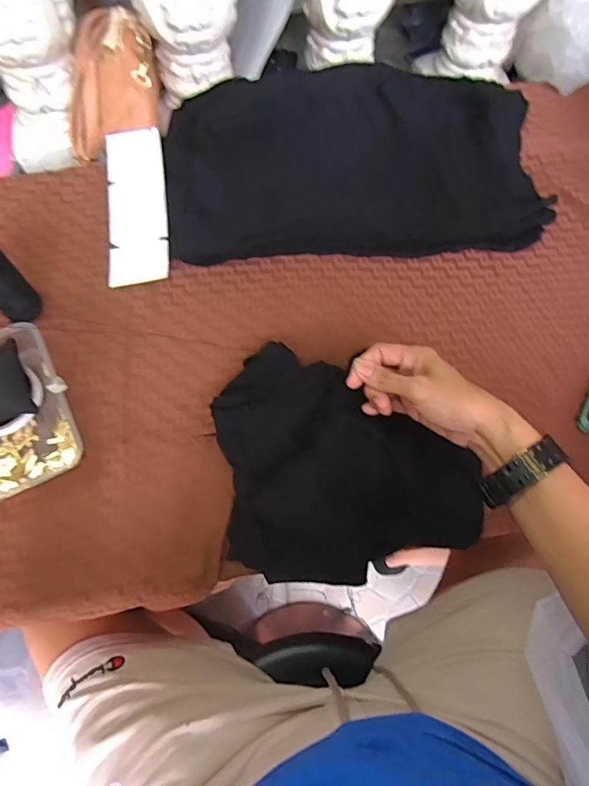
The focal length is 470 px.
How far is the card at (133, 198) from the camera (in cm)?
60.2
